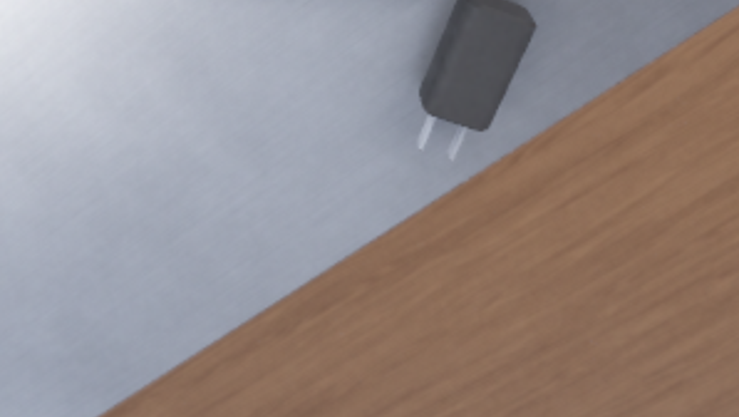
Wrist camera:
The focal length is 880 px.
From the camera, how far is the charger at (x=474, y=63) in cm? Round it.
31 centimetres
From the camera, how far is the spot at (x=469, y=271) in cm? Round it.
138 centimetres
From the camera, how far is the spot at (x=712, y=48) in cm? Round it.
122 centimetres
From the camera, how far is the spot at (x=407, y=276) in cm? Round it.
138 centimetres
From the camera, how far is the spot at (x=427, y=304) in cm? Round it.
141 centimetres
